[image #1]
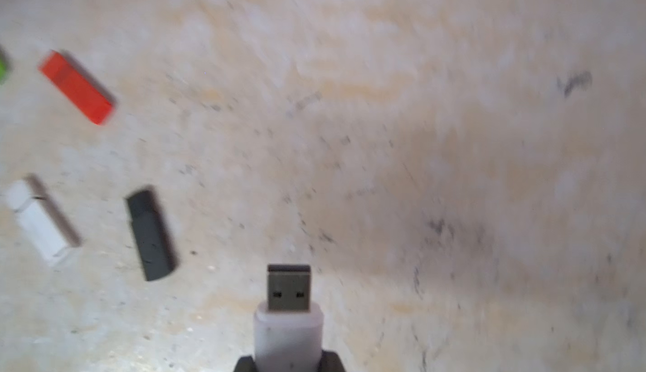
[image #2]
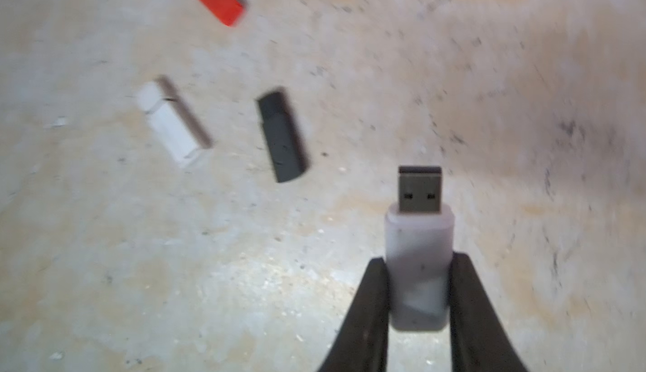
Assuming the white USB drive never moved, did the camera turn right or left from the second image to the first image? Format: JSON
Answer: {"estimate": "right"}
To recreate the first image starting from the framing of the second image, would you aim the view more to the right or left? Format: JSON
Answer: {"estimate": "right"}
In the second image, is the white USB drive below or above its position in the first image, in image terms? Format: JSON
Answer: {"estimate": "above"}
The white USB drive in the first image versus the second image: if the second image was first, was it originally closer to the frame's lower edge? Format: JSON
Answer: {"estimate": "no"}
